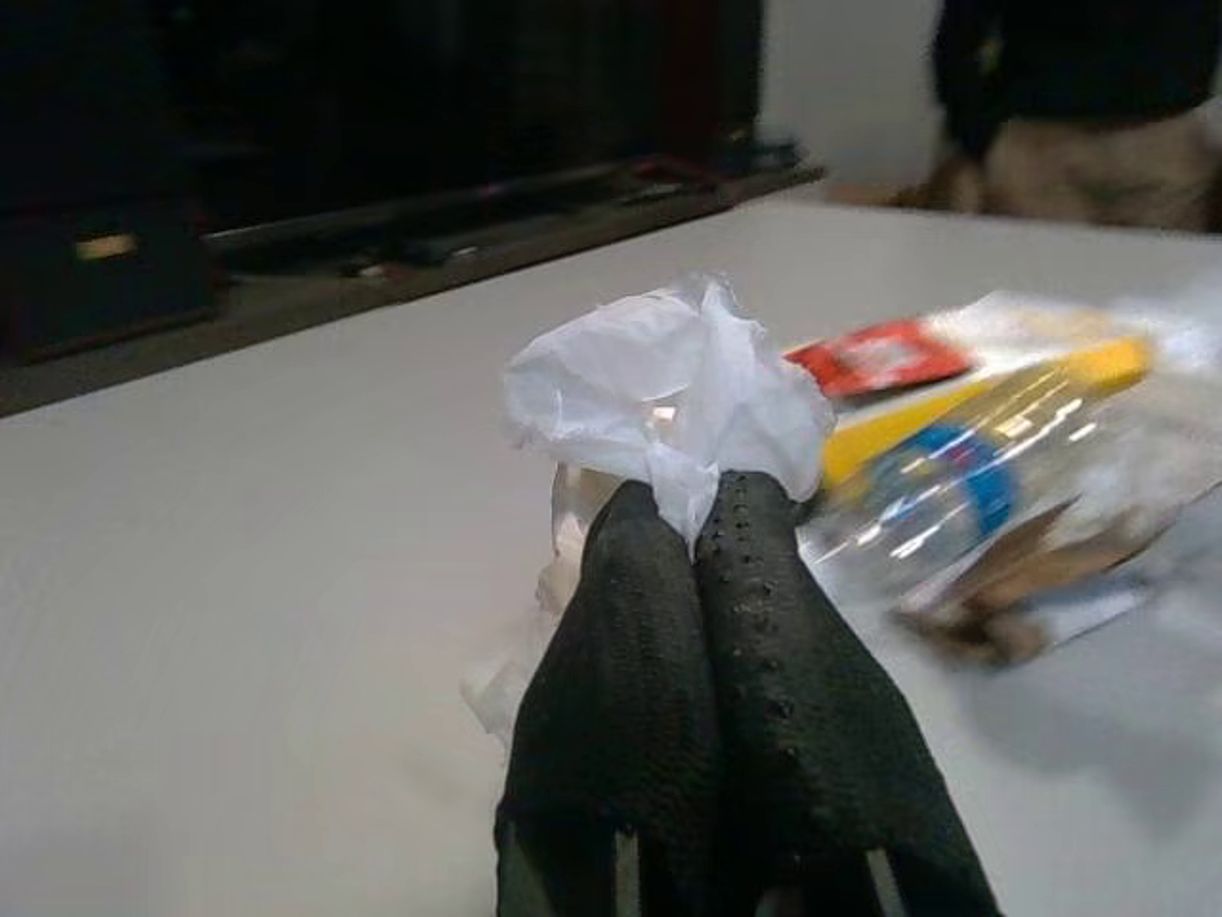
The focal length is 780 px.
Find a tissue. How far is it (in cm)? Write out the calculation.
Location: (659, 392)
Edges: (610, 474), (764, 333)
Size in pixels = √((764 - 610)² + (474 - 333)²) = 209 px
Physical size ≈ 2.8 cm
Distance from the camera = focal length · physical size / size in pixels = 780 · 2.8 / 209 = 10.4 cm
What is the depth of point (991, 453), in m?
0.277
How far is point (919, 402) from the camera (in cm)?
33.2
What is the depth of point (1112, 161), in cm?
104.7
